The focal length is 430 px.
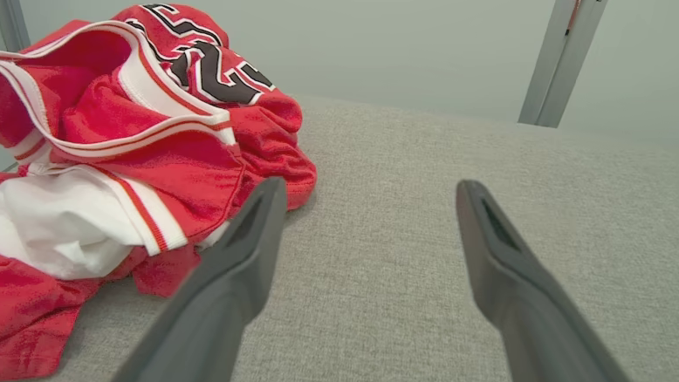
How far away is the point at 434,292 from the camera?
0.805ft

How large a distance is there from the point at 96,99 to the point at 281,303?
15.8 cm

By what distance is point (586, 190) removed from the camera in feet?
1.116

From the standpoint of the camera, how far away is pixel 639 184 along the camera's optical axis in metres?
0.356

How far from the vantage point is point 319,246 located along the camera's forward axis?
0.270 meters

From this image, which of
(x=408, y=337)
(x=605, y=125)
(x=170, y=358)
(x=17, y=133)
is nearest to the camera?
(x=170, y=358)

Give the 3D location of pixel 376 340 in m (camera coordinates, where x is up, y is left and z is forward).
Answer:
(-0.076, -0.019, 0.222)

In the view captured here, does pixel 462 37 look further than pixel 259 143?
Yes

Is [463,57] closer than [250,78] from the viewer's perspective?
No

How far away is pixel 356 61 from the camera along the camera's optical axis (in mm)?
742

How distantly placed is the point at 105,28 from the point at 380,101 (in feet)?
1.873

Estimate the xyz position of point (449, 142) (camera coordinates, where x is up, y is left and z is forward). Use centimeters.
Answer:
(4.6, -10.2, 39.3)

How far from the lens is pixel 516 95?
0.732 metres

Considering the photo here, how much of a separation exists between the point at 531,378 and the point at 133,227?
17.5 cm

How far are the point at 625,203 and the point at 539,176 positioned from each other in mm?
66

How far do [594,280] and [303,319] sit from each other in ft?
0.587

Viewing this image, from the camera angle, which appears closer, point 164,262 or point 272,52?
point 164,262

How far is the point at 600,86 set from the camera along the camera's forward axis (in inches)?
27.48

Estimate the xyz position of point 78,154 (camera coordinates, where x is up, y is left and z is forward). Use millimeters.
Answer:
(18, 130, 212)

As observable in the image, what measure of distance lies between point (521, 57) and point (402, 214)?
0.531 m

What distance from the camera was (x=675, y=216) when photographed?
0.318 meters

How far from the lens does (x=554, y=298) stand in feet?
0.234

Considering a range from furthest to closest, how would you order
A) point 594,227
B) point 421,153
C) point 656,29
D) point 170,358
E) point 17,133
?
point 656,29 → point 421,153 → point 594,227 → point 17,133 → point 170,358
